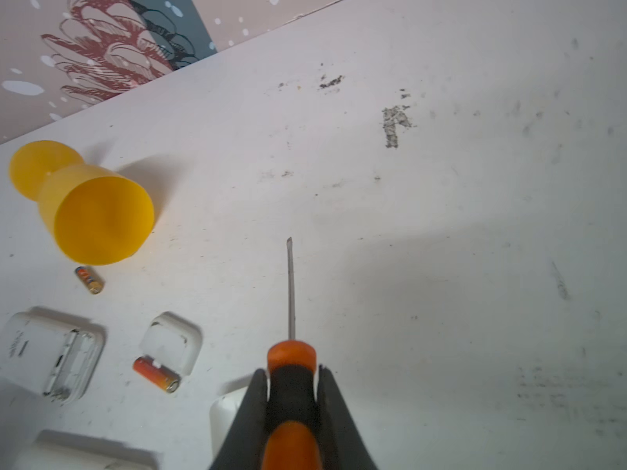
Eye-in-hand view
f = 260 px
Operator: How far does the camera sit from the surface at <352, 300> in inches? Tell me briefly.
Robot: Maybe 7.5 inches.
Operator: Depth-wise, the surface at <482, 247> or the surface at <408, 411>: which comes first? Tell me briefly.
Robot: The surface at <408, 411> is closest.
Operator: Estimate how far from the lens the surface at <223, 47> is. Report lengths in inches. Tell me briefly.
Robot: It's 16.2 inches away.
Operator: What is the distance between the camera and the surface at <0, 51> in inches? Tell me briefly.
Robot: It's roughly 15.2 inches from the lens.
Operator: Checking: how far is the surface at <304, 218> from my camera right now in inches? Tell me briefly.
Robot: I'd estimate 9.0 inches.
Operator: Please tell me the depth of the surface at <567, 436> as seen from the camera. Report lengths in inches. Tell me briefly.
Robot: Roughly 5.6 inches from the viewpoint.
Operator: Find the distance between the surface at <567, 436> and the surface at <408, 411>. Report lengths in inches. Tell me briefly.
Robot: Around 2.8 inches, point to point.
